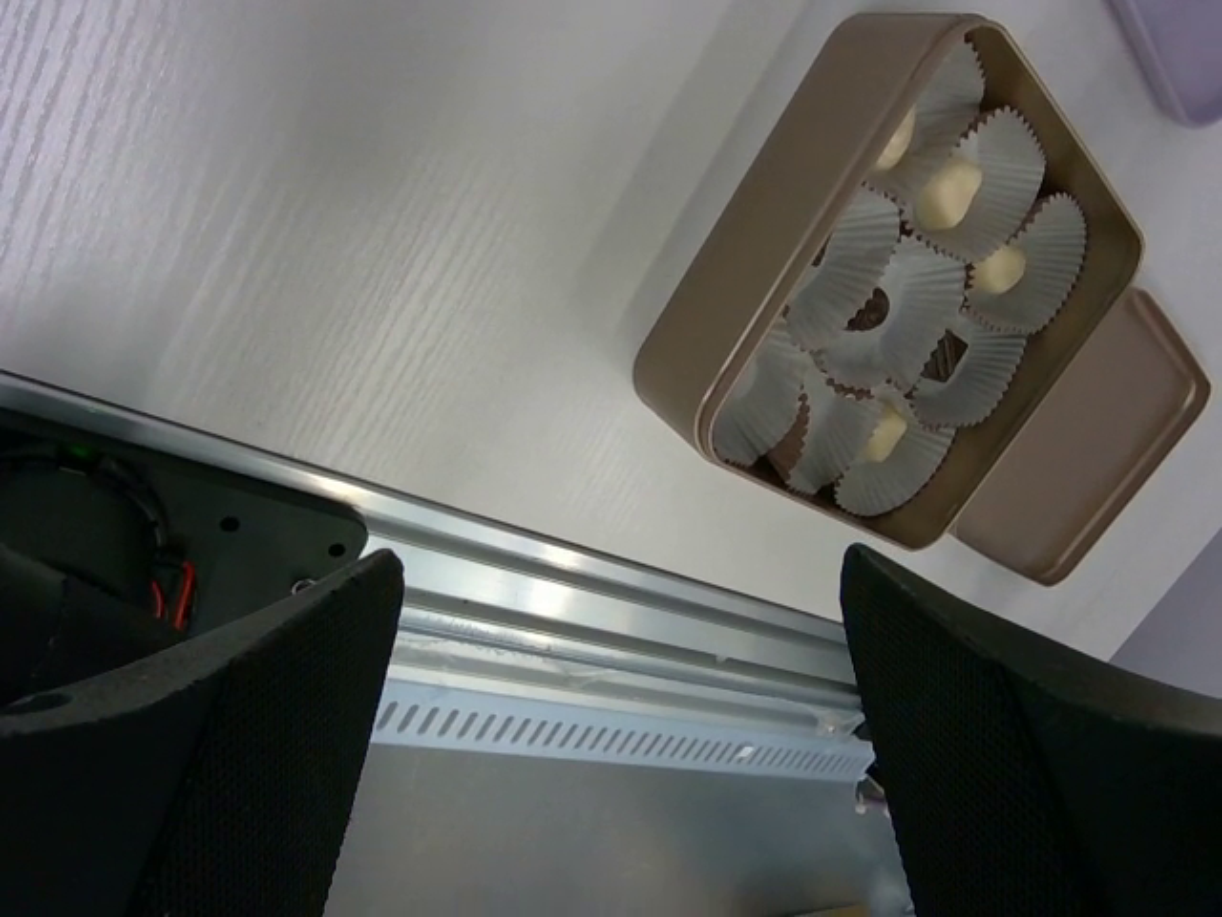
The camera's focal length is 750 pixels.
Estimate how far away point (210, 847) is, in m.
0.08
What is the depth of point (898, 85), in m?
0.25
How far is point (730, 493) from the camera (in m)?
0.39
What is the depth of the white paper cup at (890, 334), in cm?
33.8
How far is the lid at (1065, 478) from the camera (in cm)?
49.3
